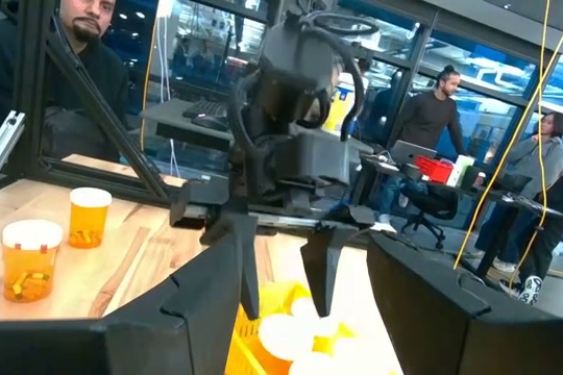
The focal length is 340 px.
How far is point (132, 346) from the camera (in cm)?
4.1
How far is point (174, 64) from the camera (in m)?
3.148
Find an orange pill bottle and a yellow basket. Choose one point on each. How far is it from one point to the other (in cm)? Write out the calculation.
Orange pill bottle: pixel (31, 235), depth ≈ 30.3 cm
Yellow basket: pixel (278, 293), depth ≈ 35.3 cm
Offset in the image plane ≈ 23.4 cm
Depth offset = 35.3 − 30.3 = 5.0 cm
Total distance = √(offset in the image plane² + depth offset²) = √(23.4² + 5.0²) = 23.9 cm
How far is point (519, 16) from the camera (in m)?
3.262
